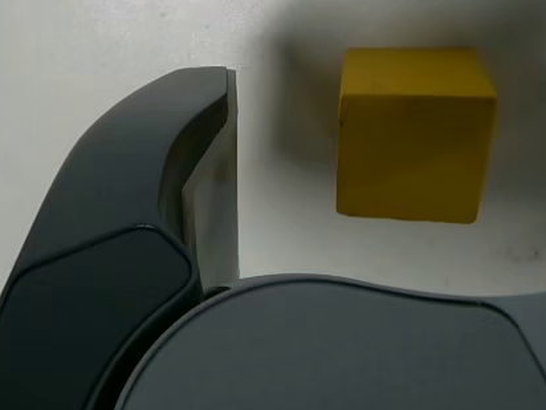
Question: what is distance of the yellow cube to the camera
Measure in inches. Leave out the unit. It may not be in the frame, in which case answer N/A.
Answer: 5.7

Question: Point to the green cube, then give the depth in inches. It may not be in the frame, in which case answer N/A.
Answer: N/A

